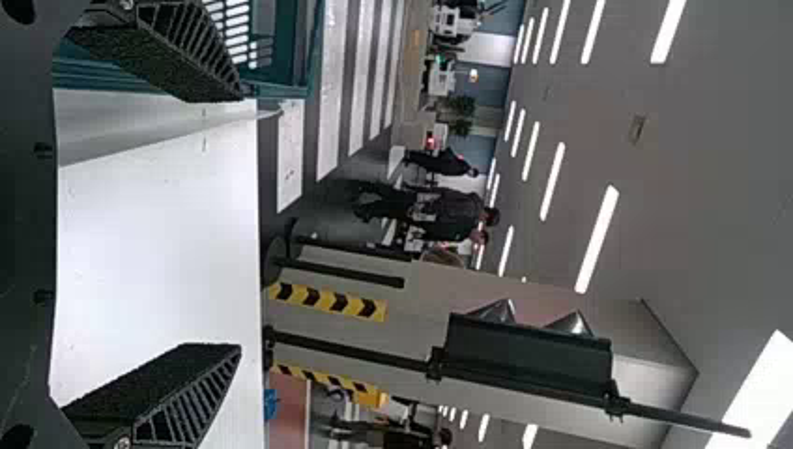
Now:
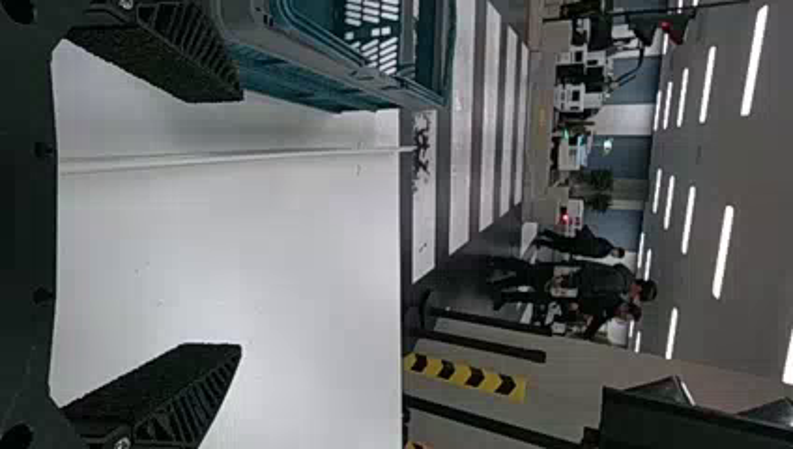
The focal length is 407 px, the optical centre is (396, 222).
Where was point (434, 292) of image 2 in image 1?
[301, 220]
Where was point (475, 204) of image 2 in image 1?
[345, 129]
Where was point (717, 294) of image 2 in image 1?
[543, 218]
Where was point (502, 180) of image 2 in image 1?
[373, 103]
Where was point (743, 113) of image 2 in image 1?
[583, 61]
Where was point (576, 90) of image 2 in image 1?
[451, 14]
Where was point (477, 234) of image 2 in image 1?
[346, 159]
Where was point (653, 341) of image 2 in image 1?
[492, 253]
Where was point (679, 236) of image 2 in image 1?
[522, 165]
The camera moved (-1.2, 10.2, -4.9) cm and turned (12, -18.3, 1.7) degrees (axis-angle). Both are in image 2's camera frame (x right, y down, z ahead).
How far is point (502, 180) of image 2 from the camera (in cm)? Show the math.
Match in image 1: (373, 103)
Lens distortion: small
With the camera's turn undone = (373, 103) rotated by (-12, 18.3, -1.7) degrees = (502, 189)
Shift in y = 189 − 180 = 9 px, too small to triangulate
Depth by eye ≈ 502.6 cm
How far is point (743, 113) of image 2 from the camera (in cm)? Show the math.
Match in image 1: (583, 61)
Lens distortion: small
With the camera's turn undone = (583, 61) rotated by (-12, 18.3, -1.7) degrees = (748, 121)
Shift in y = 121 − 113 = 8 px, too small to triangulate
Depth by eye ≈ 512.6 cm
